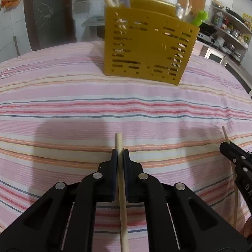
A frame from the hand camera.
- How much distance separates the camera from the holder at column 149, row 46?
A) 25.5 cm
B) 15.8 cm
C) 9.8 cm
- B
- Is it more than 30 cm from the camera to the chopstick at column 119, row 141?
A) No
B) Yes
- A
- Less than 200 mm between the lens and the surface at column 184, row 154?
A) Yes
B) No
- A
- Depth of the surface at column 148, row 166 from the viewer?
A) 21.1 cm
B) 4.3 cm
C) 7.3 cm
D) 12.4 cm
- D
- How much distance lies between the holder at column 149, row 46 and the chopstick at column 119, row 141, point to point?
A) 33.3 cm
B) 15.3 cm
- B
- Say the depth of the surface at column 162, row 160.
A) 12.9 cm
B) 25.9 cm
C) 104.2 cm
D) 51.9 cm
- A
